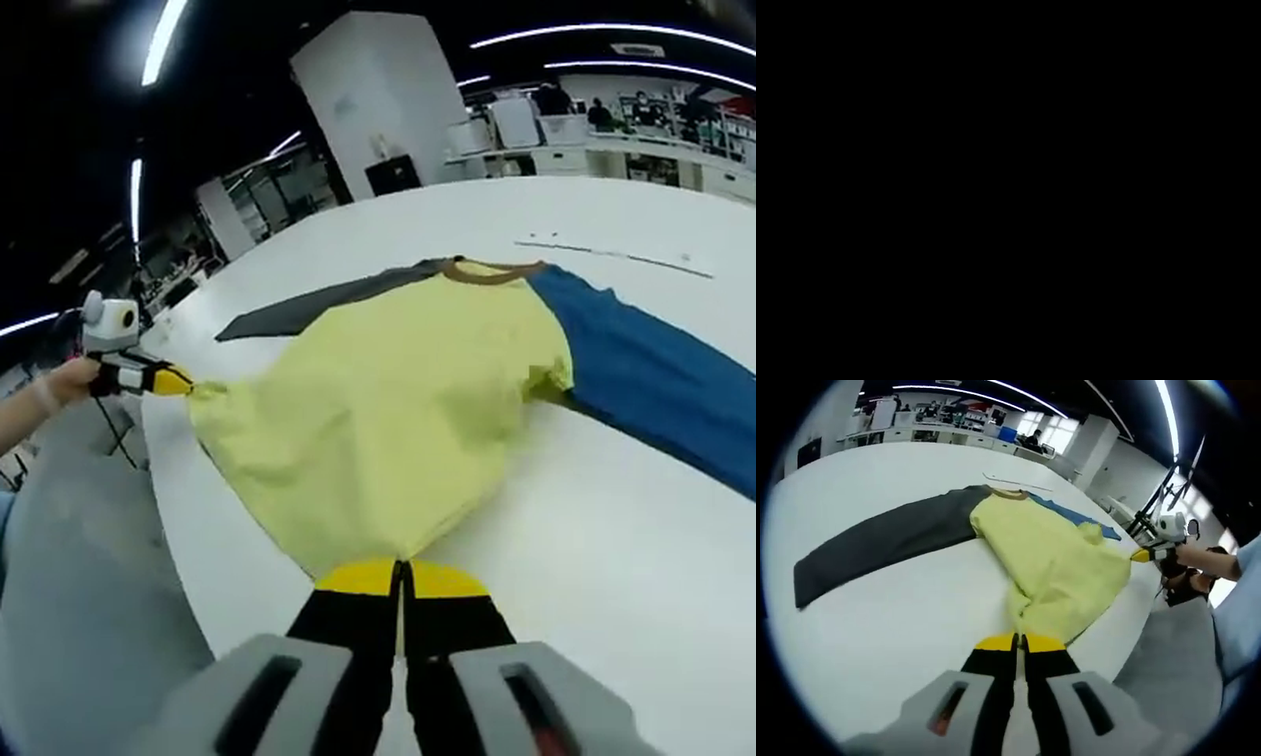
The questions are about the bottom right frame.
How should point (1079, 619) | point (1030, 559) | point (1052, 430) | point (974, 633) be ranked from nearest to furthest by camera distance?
point (974, 633), point (1079, 619), point (1030, 559), point (1052, 430)

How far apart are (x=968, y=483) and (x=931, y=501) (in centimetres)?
15.7

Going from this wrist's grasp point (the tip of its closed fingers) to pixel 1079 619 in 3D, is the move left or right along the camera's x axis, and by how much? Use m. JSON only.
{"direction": "right", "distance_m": 0.084}

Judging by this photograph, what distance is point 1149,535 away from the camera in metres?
1.418

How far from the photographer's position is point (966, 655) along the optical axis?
135 millimetres

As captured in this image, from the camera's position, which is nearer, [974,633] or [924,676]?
[924,676]

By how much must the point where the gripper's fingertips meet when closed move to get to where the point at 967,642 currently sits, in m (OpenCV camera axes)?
(-0.047, 0.026, 0.021)

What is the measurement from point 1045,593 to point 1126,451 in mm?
5380

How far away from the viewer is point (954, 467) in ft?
1.476

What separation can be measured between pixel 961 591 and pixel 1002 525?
0.489 ft

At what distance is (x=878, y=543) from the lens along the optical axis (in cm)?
16.2

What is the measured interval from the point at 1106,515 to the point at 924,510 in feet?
2.754

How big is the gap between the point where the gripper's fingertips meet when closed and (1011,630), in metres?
0.052

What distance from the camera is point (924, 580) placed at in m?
0.170

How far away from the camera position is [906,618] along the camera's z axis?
133 millimetres

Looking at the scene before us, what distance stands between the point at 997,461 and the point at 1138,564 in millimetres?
754

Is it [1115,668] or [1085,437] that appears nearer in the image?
[1115,668]

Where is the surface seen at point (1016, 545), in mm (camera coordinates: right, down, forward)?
(-2, -32, 259)

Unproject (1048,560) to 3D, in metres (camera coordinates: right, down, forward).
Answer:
(0.048, -0.007, 0.257)

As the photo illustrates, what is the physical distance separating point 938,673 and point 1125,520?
2.604m

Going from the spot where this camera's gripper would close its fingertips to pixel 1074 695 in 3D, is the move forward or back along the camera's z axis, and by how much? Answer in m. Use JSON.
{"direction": "back", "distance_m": 0.078}

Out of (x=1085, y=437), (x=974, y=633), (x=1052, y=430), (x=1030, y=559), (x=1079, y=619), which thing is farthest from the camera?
(x=1052, y=430)

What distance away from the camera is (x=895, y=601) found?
139 mm

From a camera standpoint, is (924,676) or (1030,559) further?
(1030,559)

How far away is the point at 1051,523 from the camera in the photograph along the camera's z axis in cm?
36.2

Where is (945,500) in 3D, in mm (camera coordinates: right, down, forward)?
(-141, -126, 282)

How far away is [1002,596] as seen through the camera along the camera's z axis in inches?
7.83
